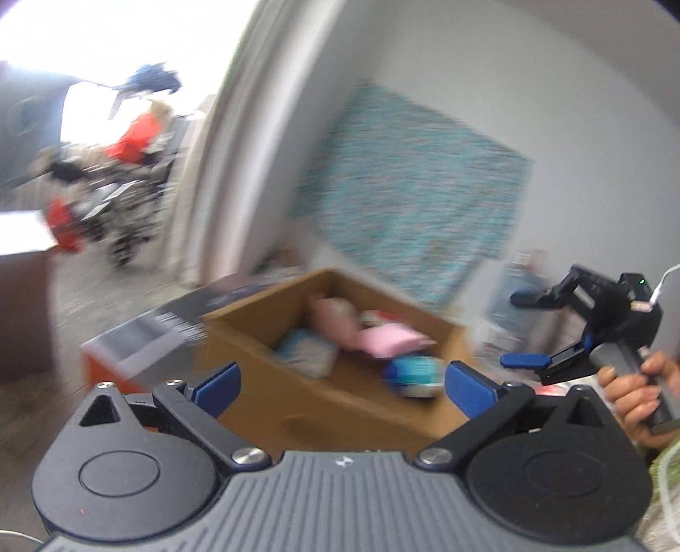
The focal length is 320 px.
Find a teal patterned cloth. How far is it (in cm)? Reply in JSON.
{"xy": [412, 195], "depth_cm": 188.0}
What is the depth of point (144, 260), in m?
1.526
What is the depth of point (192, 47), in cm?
203.6
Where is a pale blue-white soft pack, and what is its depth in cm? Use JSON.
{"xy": [308, 350], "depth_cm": 48.3}
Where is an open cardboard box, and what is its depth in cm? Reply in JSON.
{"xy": [323, 404], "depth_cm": 25.4}
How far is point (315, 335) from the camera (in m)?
0.524
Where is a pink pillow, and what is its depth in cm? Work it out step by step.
Location: (393, 342)
Endpoints: (359, 349), (419, 332)
Size in the image = √((419 − 359)² + (349 − 332)²) = 62 px
Physical size ≈ 10.9 cm
Depth = focal length × physical size / size in the image = 320 × 10.9 / 62 = 56.3 cm
